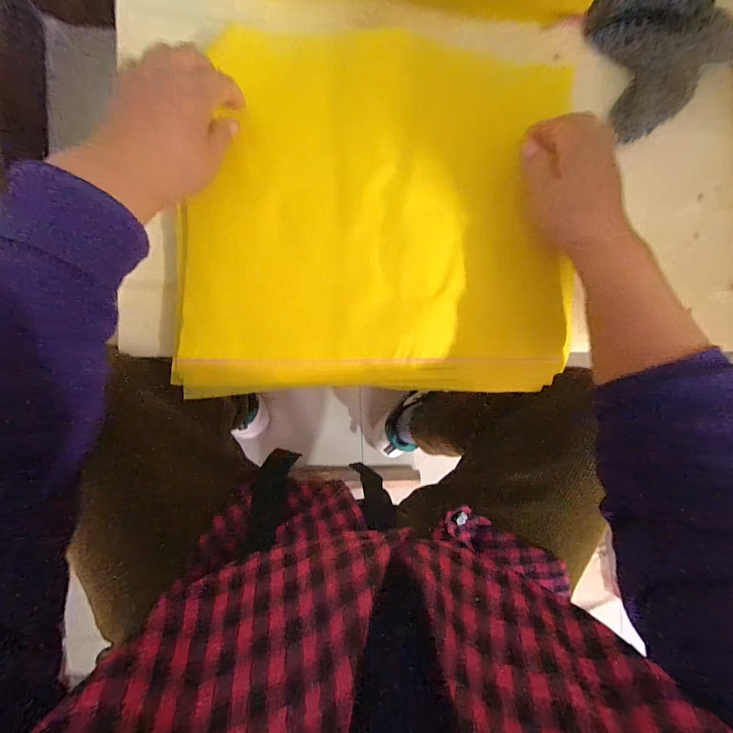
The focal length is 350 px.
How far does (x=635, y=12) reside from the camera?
1.188 feet

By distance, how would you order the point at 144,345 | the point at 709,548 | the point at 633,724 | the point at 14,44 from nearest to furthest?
the point at 633,724 < the point at 709,548 < the point at 144,345 < the point at 14,44

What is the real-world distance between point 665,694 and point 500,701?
0.075 meters

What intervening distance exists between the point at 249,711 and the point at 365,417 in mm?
622

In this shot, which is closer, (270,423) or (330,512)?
(330,512)

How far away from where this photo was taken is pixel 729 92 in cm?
37.1

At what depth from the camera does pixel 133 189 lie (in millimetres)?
235

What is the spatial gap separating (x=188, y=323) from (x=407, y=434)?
457mm

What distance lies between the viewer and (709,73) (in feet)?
1.182

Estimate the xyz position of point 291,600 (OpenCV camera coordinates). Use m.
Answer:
(-0.041, 0.128, 0.193)

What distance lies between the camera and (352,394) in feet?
2.505

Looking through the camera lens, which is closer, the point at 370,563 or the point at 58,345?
the point at 370,563

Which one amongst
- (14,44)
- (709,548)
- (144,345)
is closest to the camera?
(709,548)

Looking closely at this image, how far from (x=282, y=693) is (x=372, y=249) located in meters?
0.303

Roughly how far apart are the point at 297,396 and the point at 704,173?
69.1cm

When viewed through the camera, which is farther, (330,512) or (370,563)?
(330,512)

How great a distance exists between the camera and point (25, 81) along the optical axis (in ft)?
2.013

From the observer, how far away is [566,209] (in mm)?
291

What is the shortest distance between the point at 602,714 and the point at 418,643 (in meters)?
0.087

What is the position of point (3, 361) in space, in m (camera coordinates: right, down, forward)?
(-0.222, -0.003, 0.215)

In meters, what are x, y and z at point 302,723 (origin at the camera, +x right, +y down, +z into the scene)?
(-0.026, 0.144, 0.142)

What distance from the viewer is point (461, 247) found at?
332 mm

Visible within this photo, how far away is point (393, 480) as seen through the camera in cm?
76.5
